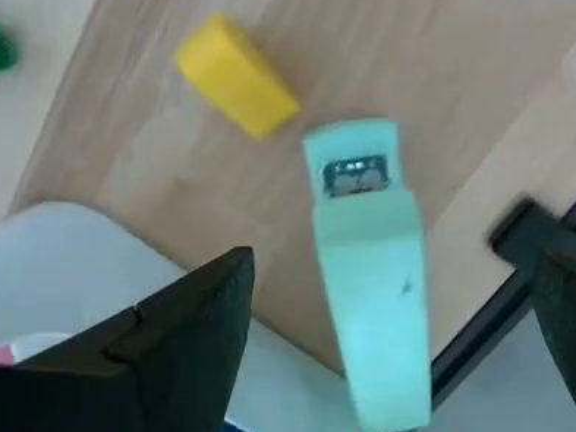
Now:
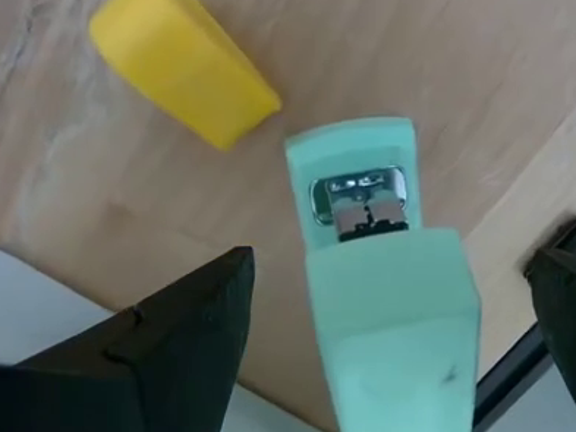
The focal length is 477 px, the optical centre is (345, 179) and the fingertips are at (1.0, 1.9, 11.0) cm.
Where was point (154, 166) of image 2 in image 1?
[210, 150]
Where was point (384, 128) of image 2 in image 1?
[373, 126]
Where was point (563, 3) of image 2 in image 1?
[510, 31]
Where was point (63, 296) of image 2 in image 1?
[139, 252]
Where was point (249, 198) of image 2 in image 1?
[277, 176]
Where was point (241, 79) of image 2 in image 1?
[272, 93]
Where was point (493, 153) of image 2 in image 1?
[460, 145]
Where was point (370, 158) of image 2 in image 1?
[362, 149]
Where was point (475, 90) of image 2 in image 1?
[445, 96]
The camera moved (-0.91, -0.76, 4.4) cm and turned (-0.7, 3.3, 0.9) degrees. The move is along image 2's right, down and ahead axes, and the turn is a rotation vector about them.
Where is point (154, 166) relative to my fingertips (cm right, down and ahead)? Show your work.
Same point in image 1: (210, 150)
Lens distortion: small
With the camera's turn undone = (210, 150) rotated by (0.7, -3.3, -0.9) degrees = (179, 146)
Shift in x = 179 - 154 = 25 px
Pixels from centre = 179 - 345 = -166 px
Depth = (focal length * move right - pixels from centre * move ahead) / shift = (477 * (-0.91) - (-166) * 4.4) / 25 = (-434.07 - (-730.4)) / 25 = 296.33 / 25 = 11.9 cm
Right of the camera = (x - centre x) * depth / focal length = (154 - 345) * 11.9 / 477 = -4.8 cm
Down from the camera = (y - centre y) * depth / focal length = (166 - 179) * 11.9 / 477 = -0.3 cm
Offset = (right, down, depth) - fingertips = (-4.8, -0.3, 11.9) - (1.0, 1.9, 11.0) = (-5.8, -2.2, 0.9) cm
Between the fingers? no
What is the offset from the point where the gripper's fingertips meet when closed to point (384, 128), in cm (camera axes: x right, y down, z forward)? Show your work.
Same point in image 1: (373, 126)
Lens distortion: small
With the camera's turn undone = (373, 126) rotated by (0.7, -3.3, -0.9) degrees = (345, 120)
Shift in x = 345 - 384 = -39 px
Pixels from centre = 345 - 345 = 0 px
Depth = (focal length * move right - pixels from centre * move ahead) / shift = (477 * (-0.91) - 0 * 4.4) / (-39) = (-434.07 - 0) / (-39) = -434.07 / (-39) = 11.1 cm
Right of the camera = (x - centre x) * depth / focal length = (384 - 345) * 11.1 / 477 = 0.9 cm
Down from the camera = (y - centre y) * depth / focal length = (128 - 179) * 11.1 / 477 = -1.2 cm
Offset = (right, down, depth) - fingertips = (0.9, -1.2, 11.1) - (1.0, 1.9, 11.0) = (-0.1, -3.1, 0.1) cm
Between the fingers? no
